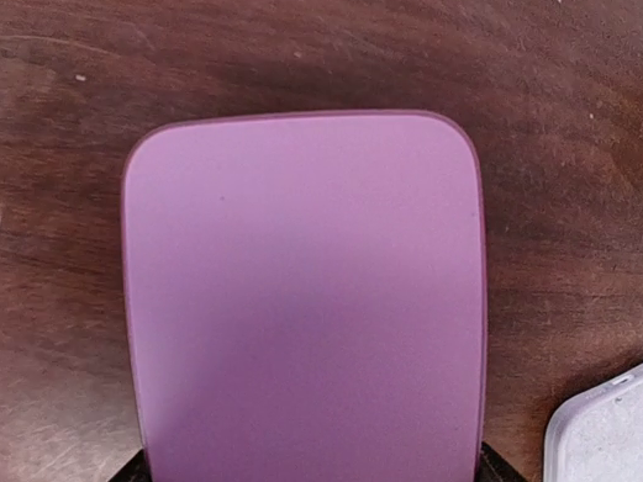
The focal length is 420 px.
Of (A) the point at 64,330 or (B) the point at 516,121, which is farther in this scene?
(B) the point at 516,121

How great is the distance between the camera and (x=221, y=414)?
7.6 centimetres

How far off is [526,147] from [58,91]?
15.5 cm

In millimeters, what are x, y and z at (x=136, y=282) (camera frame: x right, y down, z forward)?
(-36, 8, 77)

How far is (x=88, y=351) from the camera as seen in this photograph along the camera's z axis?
109 millimetres

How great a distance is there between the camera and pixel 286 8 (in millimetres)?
120

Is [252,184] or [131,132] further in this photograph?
[131,132]

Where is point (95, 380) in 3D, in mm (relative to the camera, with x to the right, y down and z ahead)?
(-68, 42, 109)

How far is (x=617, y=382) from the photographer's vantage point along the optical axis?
12.8cm

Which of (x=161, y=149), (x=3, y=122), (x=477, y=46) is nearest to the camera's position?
(x=161, y=149)

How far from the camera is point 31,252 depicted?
0.107m

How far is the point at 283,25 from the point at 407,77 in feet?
0.139

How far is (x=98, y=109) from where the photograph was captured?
11.1 centimetres

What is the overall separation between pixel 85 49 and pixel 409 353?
5.07 inches

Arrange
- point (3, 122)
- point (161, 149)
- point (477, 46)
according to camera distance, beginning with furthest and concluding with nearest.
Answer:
point (477, 46) → point (3, 122) → point (161, 149)

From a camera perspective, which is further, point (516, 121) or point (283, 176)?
point (516, 121)

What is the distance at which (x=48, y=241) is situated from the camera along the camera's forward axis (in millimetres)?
108

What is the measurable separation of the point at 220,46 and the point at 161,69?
0.019m

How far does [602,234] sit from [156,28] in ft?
0.564

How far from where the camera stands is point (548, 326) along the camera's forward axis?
0.424ft

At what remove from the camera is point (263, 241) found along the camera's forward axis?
7.7cm

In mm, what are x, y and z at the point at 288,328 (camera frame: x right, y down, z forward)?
(-6, 16, 77)

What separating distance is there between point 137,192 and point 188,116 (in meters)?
0.046
